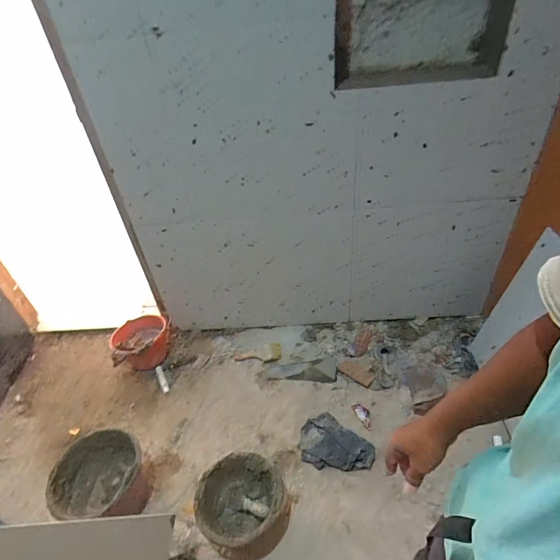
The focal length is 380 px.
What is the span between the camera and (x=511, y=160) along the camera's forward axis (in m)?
1.196

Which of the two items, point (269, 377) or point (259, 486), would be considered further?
point (269, 377)

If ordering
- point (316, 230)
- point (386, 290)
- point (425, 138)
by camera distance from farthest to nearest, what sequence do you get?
point (386, 290) → point (316, 230) → point (425, 138)

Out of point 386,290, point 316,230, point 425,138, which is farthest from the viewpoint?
point 386,290

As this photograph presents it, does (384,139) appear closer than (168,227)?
Yes

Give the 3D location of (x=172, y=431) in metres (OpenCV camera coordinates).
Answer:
(-0.420, 0.593, 1.473)

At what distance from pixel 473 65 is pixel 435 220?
0.493 m

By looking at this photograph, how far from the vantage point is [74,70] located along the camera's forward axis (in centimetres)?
119.7

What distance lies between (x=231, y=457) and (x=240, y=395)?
39.9 cm

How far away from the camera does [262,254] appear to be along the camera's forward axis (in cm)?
154.9

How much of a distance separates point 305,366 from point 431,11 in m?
1.193

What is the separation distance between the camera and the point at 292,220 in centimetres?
144.8

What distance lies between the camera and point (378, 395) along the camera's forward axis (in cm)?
150.3

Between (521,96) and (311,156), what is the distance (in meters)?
0.616

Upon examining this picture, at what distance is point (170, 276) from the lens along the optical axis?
1.642 metres

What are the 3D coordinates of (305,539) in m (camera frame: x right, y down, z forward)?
(0.077, 0.796, 1.153)

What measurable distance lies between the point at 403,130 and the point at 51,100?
4.108ft

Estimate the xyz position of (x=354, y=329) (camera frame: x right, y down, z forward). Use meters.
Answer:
(0.344, 0.227, 1.740)

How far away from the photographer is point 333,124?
1.173m

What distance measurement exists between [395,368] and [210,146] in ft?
3.687

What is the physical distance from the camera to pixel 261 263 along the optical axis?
1.589m

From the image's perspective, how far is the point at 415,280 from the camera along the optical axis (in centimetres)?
157.9

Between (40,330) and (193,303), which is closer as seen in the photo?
(193,303)
